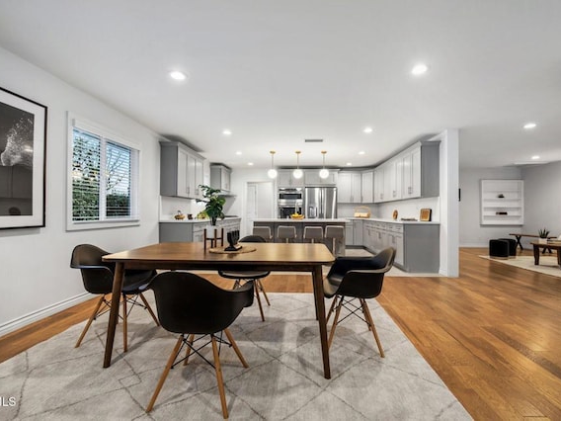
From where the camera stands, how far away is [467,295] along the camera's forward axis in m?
3.33

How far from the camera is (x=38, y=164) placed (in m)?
2.59

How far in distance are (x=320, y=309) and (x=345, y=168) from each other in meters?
6.65

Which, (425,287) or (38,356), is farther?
(425,287)

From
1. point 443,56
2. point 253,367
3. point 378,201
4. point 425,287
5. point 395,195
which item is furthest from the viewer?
point 378,201

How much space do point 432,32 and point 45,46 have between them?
3.24m

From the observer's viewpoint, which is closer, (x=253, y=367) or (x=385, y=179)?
(x=253, y=367)

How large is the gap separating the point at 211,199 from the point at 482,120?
13.9ft

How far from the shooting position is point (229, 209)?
27.4ft

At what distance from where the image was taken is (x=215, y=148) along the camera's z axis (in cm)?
581

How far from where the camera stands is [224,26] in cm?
198

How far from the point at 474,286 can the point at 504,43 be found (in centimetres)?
325

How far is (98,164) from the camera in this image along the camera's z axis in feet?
11.5

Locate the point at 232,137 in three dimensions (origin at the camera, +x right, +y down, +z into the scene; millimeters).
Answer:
(-908, -1396, 4956)

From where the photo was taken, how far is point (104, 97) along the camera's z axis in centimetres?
329

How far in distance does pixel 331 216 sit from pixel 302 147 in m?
2.70

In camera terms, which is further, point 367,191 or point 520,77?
point 367,191

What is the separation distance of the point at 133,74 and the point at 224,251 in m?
2.13

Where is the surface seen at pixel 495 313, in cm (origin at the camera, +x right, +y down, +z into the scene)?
(239, 114, 274)

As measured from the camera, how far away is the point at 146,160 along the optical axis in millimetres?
4471

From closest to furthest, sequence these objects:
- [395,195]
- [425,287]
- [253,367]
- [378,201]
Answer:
1. [253,367]
2. [425,287]
3. [395,195]
4. [378,201]

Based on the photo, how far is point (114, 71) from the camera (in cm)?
266

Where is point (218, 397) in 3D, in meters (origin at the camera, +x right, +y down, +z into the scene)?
(-0.36, 1.11, 1.53)
